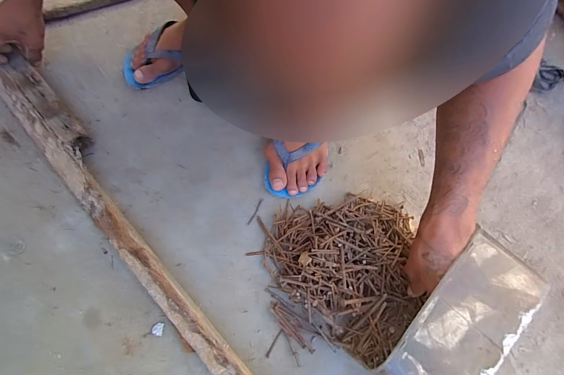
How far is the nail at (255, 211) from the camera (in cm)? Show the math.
Endpoints: (262, 198), (248, 225)
Real size ~ 4.9 cm
Apparent size = sqrt((262 - 248)**2 + (225 - 198)**2) = 30 px
Focal length ~ 290 px
Distance = focal length * real size / apparent size = 290 * 4.9 / 30 = 47.4 cm
